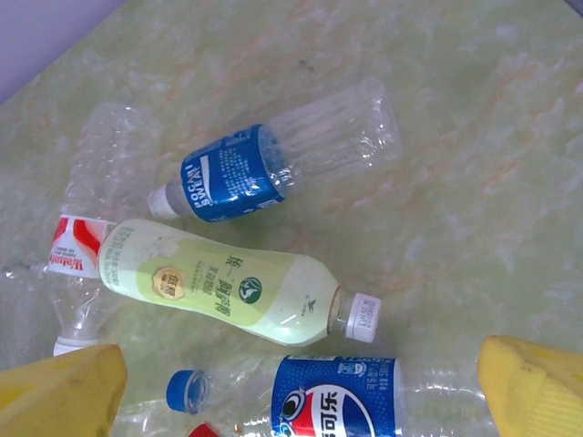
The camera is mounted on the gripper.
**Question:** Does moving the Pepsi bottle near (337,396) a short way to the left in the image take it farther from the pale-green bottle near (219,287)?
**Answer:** No

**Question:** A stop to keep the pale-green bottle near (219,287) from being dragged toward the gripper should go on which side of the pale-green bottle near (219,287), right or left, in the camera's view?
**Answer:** Right

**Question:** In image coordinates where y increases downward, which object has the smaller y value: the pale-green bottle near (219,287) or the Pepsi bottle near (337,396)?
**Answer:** The pale-green bottle

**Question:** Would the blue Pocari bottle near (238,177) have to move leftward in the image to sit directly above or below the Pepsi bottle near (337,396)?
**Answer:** No

